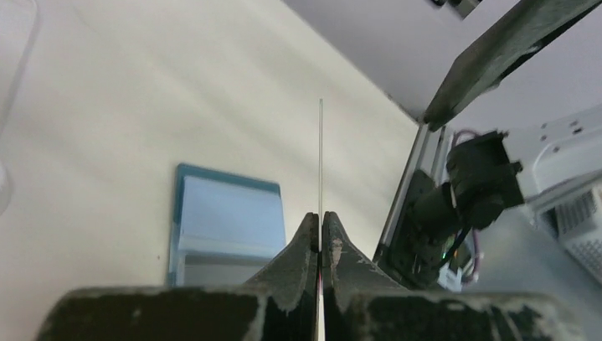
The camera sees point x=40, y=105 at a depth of 0.303m.
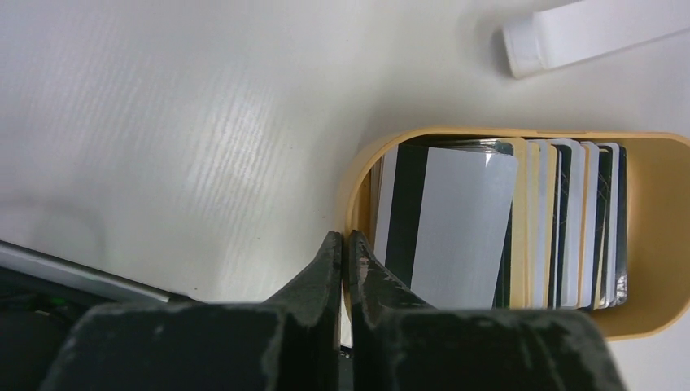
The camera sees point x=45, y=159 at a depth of 0.169m.
